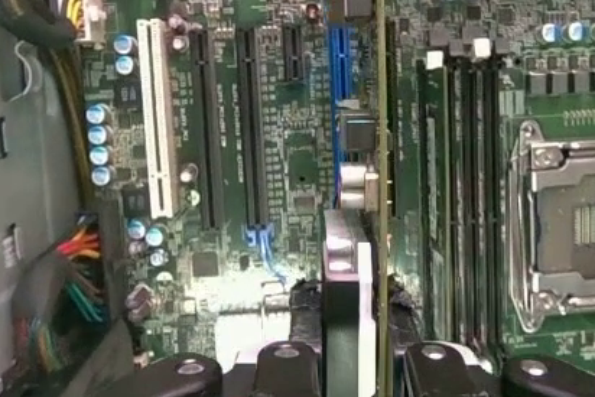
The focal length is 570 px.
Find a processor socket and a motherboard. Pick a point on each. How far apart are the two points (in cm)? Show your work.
Processor socket: pixel (585, 199), depth ≈ 26.8 cm
Motherboard: pixel (578, 51), depth ≈ 26.4 cm
Offset across the image ≈ 7.0 cm
Depth offset = 26.8 − 26.4 = 0.4 cm
Total distance = √(offset across the image² + depth offset²) = √(7.0² + 0.4²) = 7.0 cm
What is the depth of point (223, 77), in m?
0.257
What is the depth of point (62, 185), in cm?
24.4
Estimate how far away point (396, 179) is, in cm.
26.2
